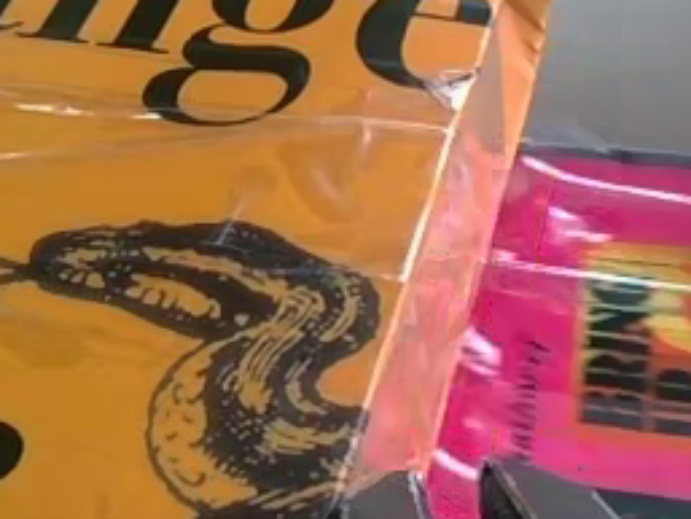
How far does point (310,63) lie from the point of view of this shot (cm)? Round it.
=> Point (310,63) sits about 14 centimeters away.
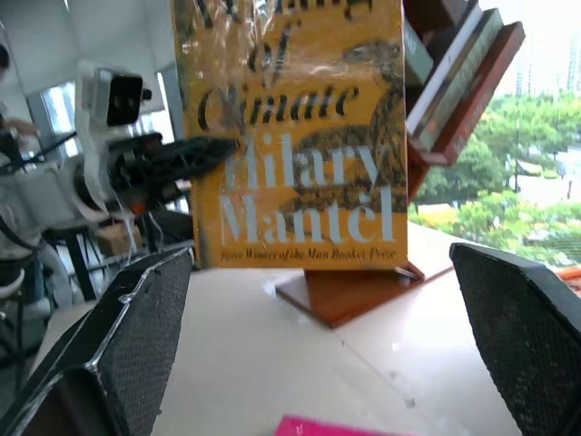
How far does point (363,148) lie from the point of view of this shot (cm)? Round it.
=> Point (363,148) sits about 25 centimeters away.
